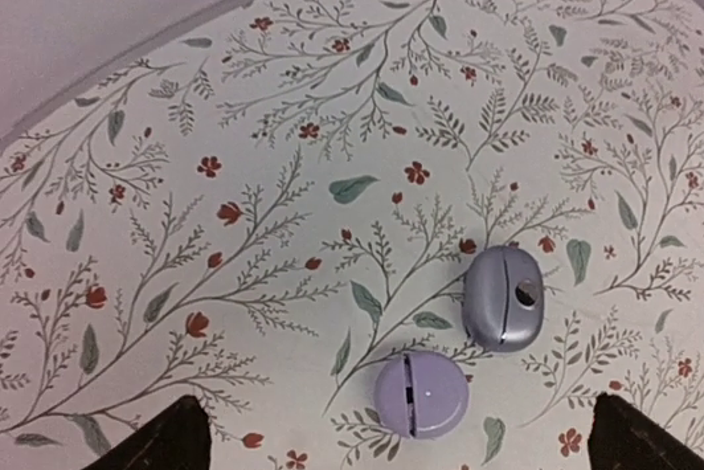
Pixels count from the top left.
<question>Would the gripper still be short of the lavender charging case at <421, 399> after advancing 200 millimetres in the direction it points?
(A) No
(B) Yes</question>
<answer>A</answer>
<question>Which way, and how far, should the hand shift sideways to be centered on the lavender charging case at <421, 399>? Report lengths in mm.</question>
<answer>Right 11 millimetres.</answer>
